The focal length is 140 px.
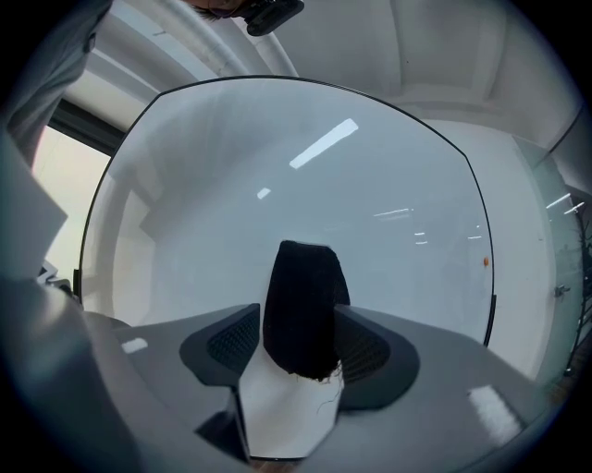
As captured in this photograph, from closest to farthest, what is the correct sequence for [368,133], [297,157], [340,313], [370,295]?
[340,313], [370,295], [297,157], [368,133]

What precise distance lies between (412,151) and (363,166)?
0.597 feet

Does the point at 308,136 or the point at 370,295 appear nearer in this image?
the point at 370,295

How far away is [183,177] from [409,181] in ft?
1.279

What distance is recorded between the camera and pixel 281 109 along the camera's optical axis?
0.219 metres

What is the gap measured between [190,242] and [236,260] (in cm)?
6.7

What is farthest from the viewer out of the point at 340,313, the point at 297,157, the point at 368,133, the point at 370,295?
the point at 368,133

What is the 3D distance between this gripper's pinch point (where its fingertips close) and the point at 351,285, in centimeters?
9.4

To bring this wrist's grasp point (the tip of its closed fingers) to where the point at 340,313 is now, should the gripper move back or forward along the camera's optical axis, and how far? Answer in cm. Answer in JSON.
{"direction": "back", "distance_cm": 2.8}

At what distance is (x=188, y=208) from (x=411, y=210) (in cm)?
34.7

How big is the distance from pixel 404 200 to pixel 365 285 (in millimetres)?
163

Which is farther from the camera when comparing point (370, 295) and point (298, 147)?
point (298, 147)

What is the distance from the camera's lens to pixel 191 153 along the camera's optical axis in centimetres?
17.8

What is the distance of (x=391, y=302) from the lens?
164 mm

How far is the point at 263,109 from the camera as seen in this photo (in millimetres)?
215

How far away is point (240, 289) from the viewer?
146 mm

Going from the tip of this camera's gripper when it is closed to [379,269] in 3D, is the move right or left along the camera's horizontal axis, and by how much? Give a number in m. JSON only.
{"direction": "right", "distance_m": 0.119}

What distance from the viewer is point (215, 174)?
0.572ft

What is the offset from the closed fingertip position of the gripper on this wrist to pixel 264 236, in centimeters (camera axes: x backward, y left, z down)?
(-5.7, 3.2, -5.3)

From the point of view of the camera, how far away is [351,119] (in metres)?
0.236

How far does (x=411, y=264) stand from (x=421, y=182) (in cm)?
18.2

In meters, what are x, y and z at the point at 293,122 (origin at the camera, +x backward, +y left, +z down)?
(-0.213, 0.005, -0.206)

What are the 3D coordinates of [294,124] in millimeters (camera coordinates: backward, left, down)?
(-212, 4, -200)

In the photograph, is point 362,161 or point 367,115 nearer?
point 362,161

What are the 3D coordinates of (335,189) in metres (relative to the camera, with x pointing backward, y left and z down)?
(-0.189, -0.054, -0.065)

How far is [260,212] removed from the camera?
169mm

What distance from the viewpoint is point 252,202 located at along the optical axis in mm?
171
